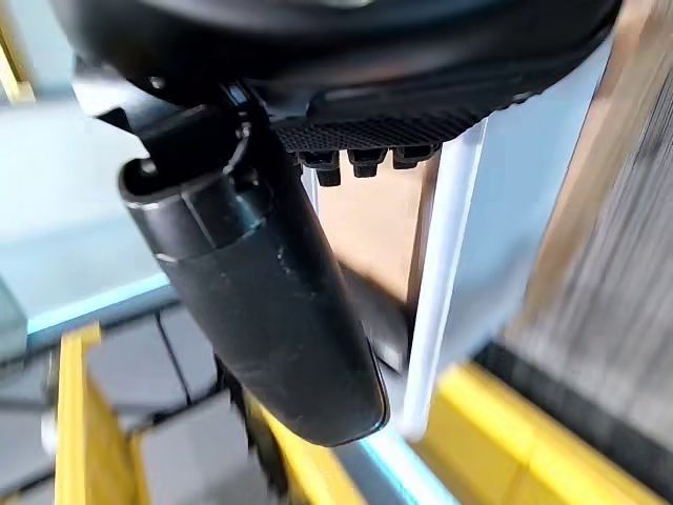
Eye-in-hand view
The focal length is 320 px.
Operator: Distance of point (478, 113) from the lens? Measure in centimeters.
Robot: 6.3 cm.
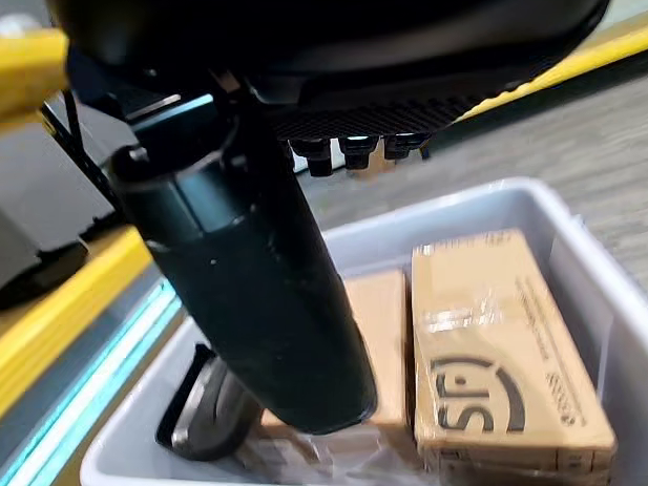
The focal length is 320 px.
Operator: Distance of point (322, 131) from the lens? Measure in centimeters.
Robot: 7.5 cm.
